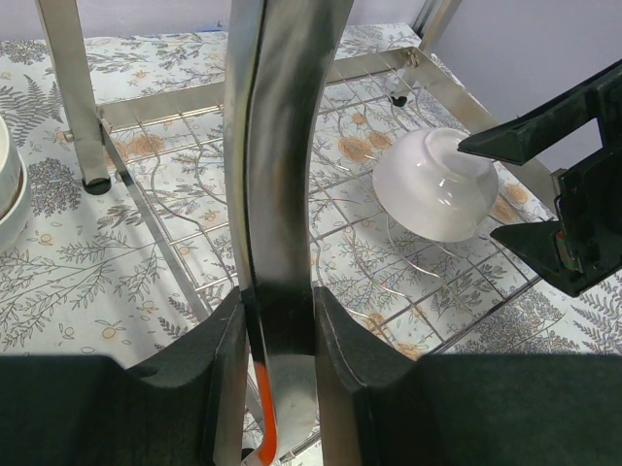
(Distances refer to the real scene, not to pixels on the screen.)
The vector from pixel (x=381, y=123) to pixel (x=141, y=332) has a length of 36.6 centimeters.
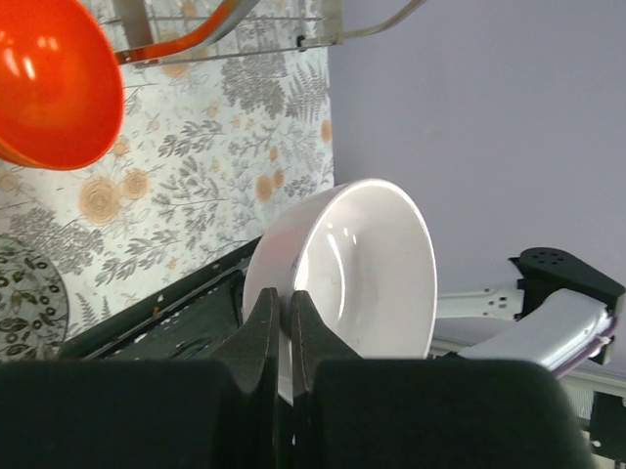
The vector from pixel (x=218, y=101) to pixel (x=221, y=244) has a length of 17.3 centimeters.
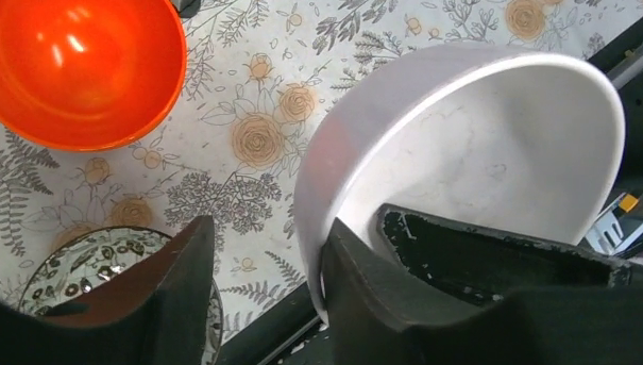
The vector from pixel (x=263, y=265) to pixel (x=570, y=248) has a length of 22.3 centimeters.
